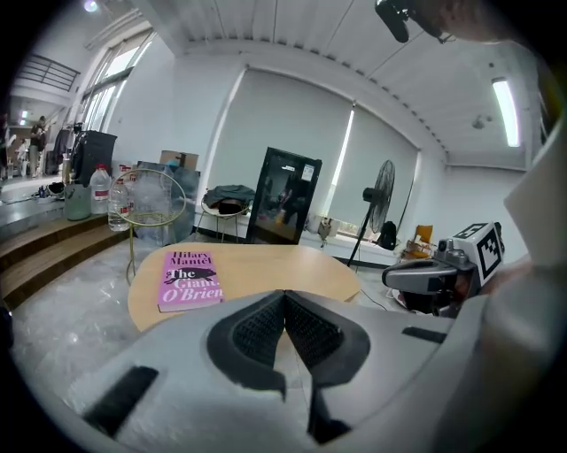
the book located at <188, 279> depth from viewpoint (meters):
0.3
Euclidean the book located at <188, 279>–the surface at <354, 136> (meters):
2.5
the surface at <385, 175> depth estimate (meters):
1.1
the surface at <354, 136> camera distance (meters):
1.7
